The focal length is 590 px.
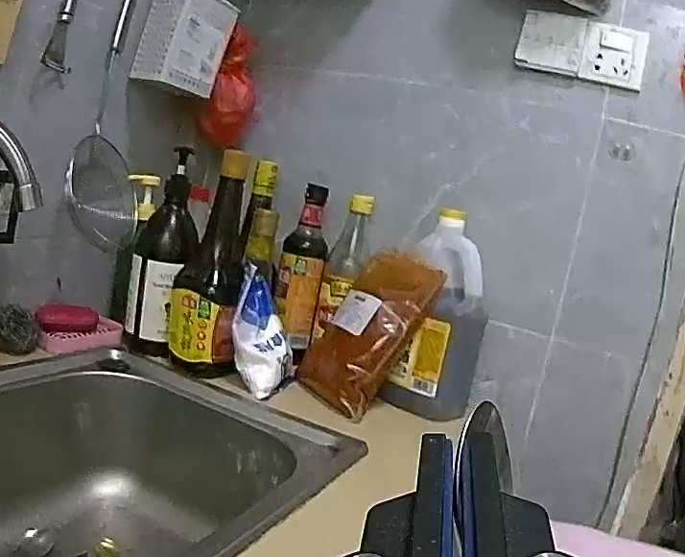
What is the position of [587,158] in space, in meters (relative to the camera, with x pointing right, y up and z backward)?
(0.310, 0.157, -0.699)

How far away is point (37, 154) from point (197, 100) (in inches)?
10.53

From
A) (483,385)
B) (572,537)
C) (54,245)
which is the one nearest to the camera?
(572,537)

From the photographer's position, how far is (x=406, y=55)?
2.608 ft

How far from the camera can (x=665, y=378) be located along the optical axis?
0.67 meters

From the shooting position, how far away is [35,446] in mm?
564

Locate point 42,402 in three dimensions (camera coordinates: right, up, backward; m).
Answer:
(-0.334, -0.129, -0.577)

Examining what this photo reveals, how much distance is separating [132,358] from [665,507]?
1.54m

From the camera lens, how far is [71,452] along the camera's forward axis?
611mm

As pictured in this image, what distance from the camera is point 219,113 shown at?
0.82 m

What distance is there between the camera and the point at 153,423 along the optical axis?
2.126ft

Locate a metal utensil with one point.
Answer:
[488,420]

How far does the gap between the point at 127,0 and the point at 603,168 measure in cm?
66.2

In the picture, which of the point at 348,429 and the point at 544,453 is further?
the point at 544,453

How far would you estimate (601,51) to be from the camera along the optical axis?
67.8 cm

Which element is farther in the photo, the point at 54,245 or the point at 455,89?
the point at 455,89

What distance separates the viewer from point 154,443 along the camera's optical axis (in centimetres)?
64.7

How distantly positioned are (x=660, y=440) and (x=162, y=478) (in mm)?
635

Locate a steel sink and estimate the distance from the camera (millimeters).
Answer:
(91, 488), 623 millimeters
